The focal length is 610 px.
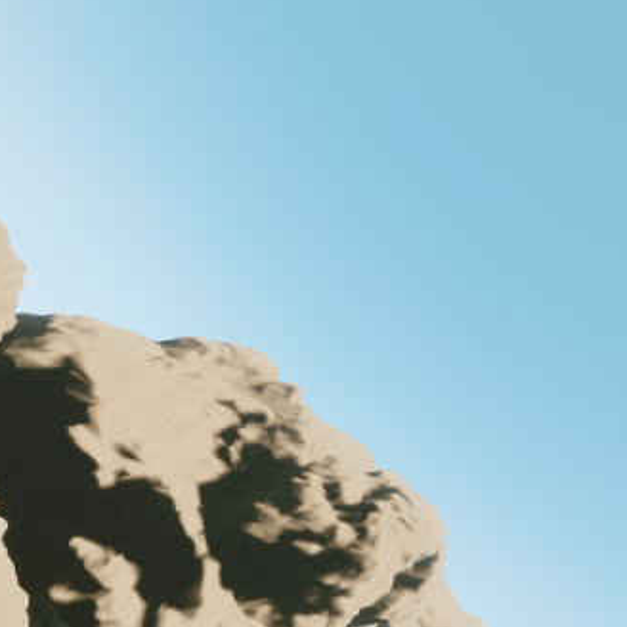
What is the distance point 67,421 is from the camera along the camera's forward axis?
50.1m

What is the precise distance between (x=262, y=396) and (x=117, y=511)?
67.9 ft

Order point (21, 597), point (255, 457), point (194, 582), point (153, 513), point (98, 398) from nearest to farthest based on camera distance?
point (21, 597) → point (194, 582) → point (153, 513) → point (98, 398) → point (255, 457)

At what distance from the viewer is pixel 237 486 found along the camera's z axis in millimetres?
53816

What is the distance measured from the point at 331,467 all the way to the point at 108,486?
18.8 metres

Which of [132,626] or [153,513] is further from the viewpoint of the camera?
[153,513]

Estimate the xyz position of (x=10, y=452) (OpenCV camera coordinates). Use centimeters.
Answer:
(-2158, 1056, 4899)

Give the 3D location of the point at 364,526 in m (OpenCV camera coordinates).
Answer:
(4.46, 18.03, 49.98)

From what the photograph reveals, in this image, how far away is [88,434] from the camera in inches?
1940

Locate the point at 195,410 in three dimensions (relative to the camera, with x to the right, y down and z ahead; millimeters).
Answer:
(-10013, 9057, 57254)

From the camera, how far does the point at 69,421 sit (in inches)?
1974

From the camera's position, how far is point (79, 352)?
172 ft

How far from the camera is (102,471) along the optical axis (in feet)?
160

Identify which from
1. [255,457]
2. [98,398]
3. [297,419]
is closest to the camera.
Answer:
[98,398]

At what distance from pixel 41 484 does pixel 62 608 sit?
31.2ft

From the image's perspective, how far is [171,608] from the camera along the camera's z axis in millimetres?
42949

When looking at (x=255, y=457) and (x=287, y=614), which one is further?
(x=255, y=457)

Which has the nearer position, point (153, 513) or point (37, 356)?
point (153, 513)

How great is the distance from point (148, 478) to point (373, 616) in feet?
74.2

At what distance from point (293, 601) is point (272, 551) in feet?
13.6

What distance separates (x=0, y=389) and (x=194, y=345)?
18.7 meters

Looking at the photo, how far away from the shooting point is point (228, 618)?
4396 centimetres

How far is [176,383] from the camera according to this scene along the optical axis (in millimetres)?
58676
